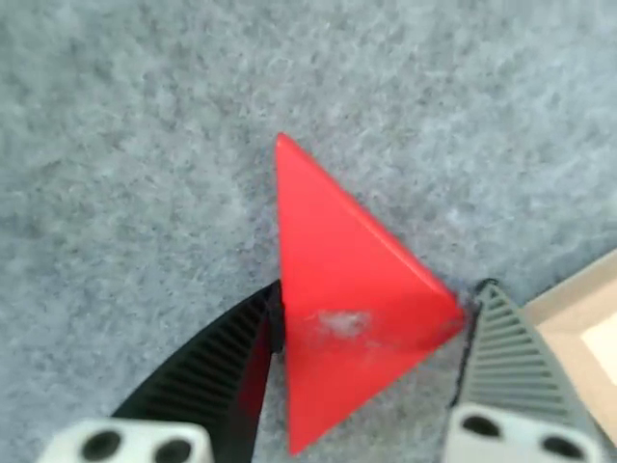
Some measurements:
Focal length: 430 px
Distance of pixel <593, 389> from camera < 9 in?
Yep
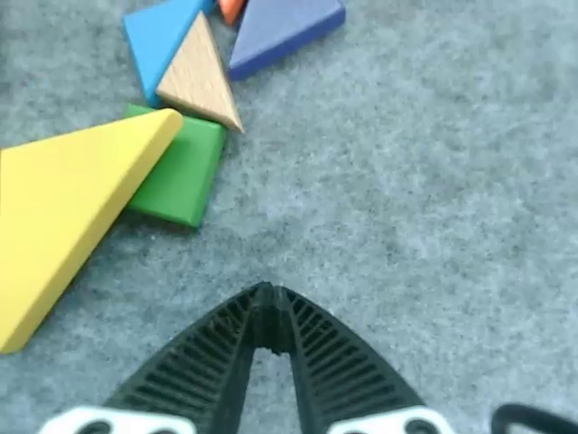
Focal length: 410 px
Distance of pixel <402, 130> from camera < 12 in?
Yep
